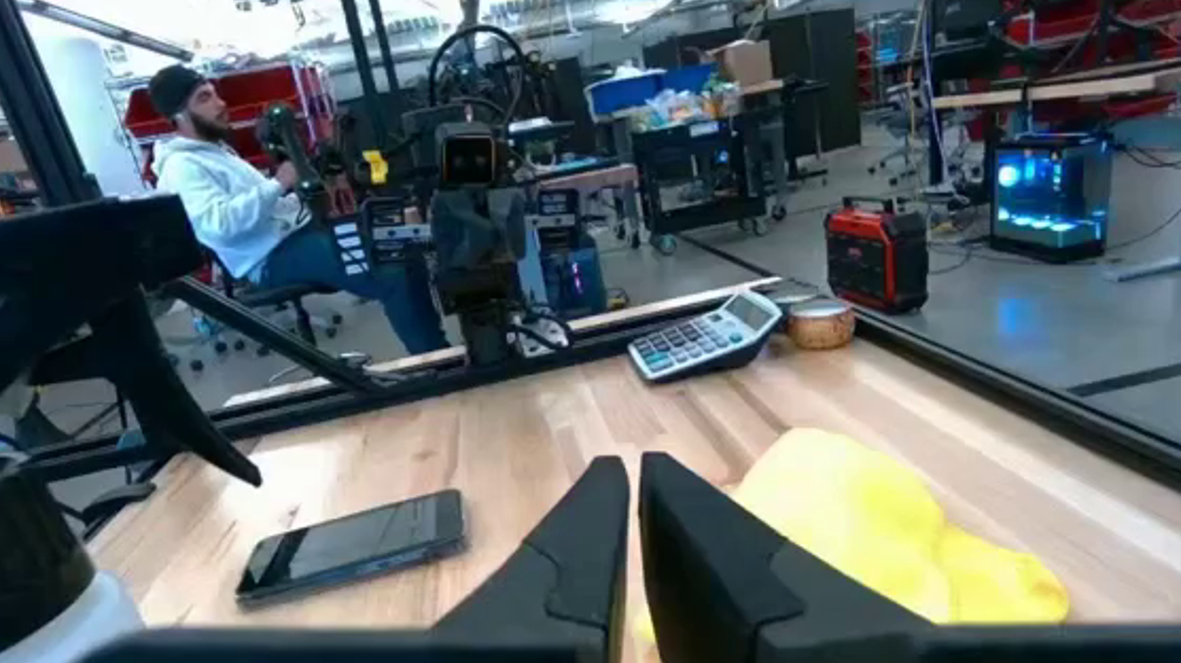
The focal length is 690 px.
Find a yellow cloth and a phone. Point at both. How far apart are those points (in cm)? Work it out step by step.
Yellow cloth: pixel (825, 490), depth ≈ 35.5 cm
Phone: pixel (378, 541), depth ≈ 47.2 cm
Difference across the image ≈ 27.2 cm
Depth difference = 47.2 - 35.5 = 11.7 cm
Distance = sqrt(difference across the image^2 + depth difference^2) = sqrt(27.2^2 + 11.7^2) = 29.6 cm
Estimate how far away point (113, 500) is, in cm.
63.6
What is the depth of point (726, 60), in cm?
464.5
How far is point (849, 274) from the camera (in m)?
3.146
